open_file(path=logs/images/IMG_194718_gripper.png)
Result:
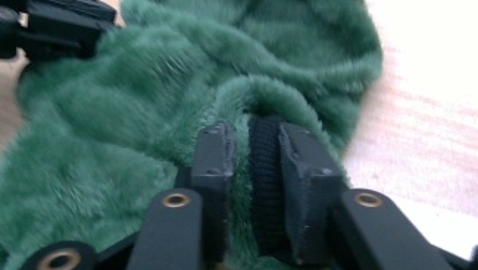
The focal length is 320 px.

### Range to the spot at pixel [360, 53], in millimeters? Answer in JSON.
{"answer_mm": 122}

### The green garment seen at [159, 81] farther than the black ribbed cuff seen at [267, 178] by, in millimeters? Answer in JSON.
{"answer_mm": 37}

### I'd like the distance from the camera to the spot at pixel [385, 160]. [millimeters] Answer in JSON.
{"answer_mm": 121}

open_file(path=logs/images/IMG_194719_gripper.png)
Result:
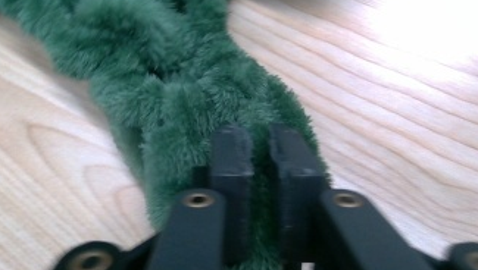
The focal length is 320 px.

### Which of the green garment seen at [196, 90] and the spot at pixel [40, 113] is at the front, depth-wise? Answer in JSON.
{"answer": "green garment seen at [196, 90]"}

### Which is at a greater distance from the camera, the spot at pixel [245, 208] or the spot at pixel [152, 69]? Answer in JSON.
{"answer": "spot at pixel [152, 69]"}

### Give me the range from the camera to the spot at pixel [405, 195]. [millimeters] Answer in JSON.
{"answer_mm": 113}

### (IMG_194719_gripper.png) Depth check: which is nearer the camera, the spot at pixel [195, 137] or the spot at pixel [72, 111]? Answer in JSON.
{"answer": "spot at pixel [195, 137]"}

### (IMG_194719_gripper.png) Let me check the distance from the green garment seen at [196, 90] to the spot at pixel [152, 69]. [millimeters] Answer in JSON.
{"answer_mm": 20}

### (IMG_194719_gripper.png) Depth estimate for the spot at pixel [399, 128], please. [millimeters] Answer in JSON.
{"answer_mm": 125}

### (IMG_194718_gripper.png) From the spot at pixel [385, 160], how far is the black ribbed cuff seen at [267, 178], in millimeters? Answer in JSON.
{"answer_mm": 55}

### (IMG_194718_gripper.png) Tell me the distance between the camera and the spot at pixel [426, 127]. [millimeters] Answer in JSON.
{"answer_mm": 123}

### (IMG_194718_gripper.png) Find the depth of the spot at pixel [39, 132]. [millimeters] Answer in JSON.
{"answer_mm": 118}

